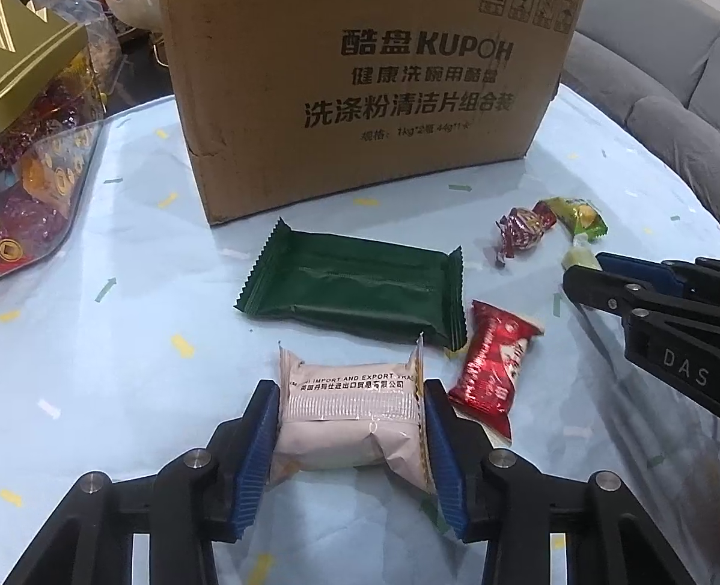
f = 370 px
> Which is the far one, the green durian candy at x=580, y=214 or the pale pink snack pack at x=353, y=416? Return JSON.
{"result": "green durian candy"}
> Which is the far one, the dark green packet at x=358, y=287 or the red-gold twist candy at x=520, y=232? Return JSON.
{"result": "red-gold twist candy"}
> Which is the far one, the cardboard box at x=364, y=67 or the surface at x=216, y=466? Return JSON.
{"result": "cardboard box at x=364, y=67"}
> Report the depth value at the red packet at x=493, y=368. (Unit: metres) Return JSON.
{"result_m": 0.126}
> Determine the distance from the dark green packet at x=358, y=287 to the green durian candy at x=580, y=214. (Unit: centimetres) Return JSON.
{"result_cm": 15.2}
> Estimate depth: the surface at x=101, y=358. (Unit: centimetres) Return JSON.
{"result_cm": 13.0}
